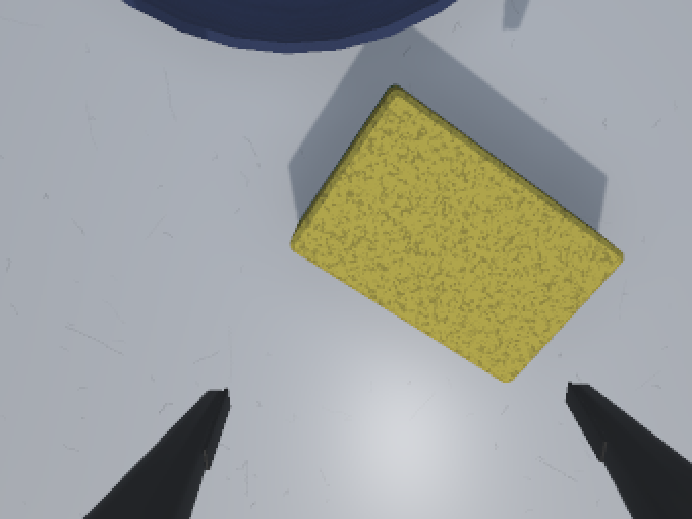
Straight-line distance, the sponge at (452, 239) to the spot at (23, 139): 174 millimetres.
The spot at (640, 479) and the spot at (328, 247) sit about 128 millimetres from each other.
The range from the camera to the sponge at (452, 239) is 205 millimetres.
Judging by eye, the spot at (23, 139) is 228 millimetres from the camera.
From the lens, the spot at (328, 247) is about 208 millimetres away.
Going straight from the spot at (33, 92) to the spot at (45, 267) covers 74 millimetres.
From where the picture was taken, the spot at (159, 271) is about 246 millimetres away.
